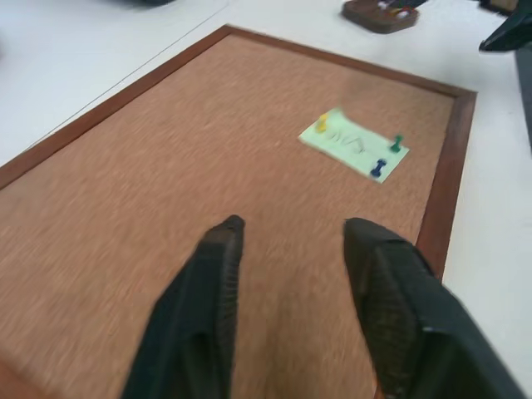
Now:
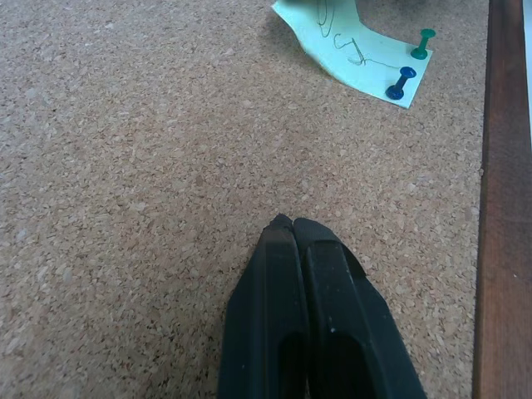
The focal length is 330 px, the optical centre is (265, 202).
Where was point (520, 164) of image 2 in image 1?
[446, 219]
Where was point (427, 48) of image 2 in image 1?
[401, 145]
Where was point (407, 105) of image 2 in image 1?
[382, 181]
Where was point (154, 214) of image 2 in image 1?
hidden
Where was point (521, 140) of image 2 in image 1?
[450, 205]
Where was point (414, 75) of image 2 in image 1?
[385, 164]
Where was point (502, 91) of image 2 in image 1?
[445, 174]
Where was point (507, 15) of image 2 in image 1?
[460, 123]
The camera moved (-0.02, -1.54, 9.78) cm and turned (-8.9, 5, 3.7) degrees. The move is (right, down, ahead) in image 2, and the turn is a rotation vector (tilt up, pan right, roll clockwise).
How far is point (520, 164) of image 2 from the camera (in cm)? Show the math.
In image 1: (446, 219)
Lens distortion: small
Without the rotation = (446, 219) rotated by (8.9, -5, -3.7) degrees = (410, 158)
Shift in x = 410 - 520 = -110 px
Pixels from centre = 410 - 265 = 145 px
Depth = (focal length × move right - pixels from centre × move ahead) / shift = (330 × (-0.02) - 145 × 9.78) / (-110) = (-6.6 - 1418.1) / (-110) = -1424.7 / (-110) = 13.0 cm
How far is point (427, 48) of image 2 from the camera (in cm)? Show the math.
In image 1: (401, 145)
Lens distortion: small
Without the rotation = (401, 145) rotated by (8.9, -5, -3.7) degrees = (368, 85)
Shift in x = 368 - 427 = -59 px
Pixels from centre = 368 - 265 = 103 px
Depth = (focal length × move right - pixels from centre × move ahead) / shift = (330 × (-0.02) - 103 × 9.78) / (-59) = (-6.6 - 1007.34) / (-59) = -1013.94 / (-59) = 17.2 cm
